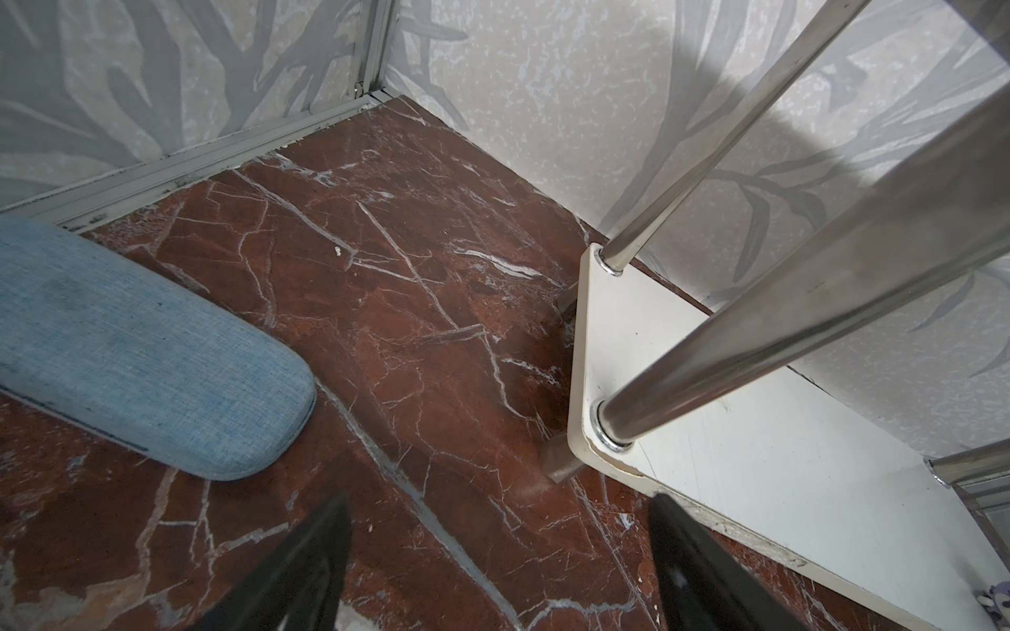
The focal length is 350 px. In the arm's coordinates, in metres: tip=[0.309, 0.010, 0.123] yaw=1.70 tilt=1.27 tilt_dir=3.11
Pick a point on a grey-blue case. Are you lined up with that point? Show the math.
Grey-blue case: pixel (137, 355)
Spot straight below the gripper: (385, 591)
Gap right in the image ≈ -0.126 m
Gap up in the image ≈ 0.062 m
Image right, in the arm's axes = (cos(yaw), sin(yaw)) = (cos(1.70), sin(1.70)) = (-0.129, 0.992)
Image up, in the arm's axes = (-sin(yaw), cos(yaw)) = (-0.992, -0.129)
Move = gap right × image right + gap up × image up = -0.126 × (-0.129, 0.992) + 0.062 × (-0.992, -0.129) = (-0.045, -0.133) m
Target = tip + move = (0.309, 0.010) + (-0.045, -0.133) = (0.264, -0.123) m
Length of the move = √((-0.045)² + (-0.133)²) = 0.140 m
Lined up (within 0.02 m)? 0.140 ≥ 0.02, so no
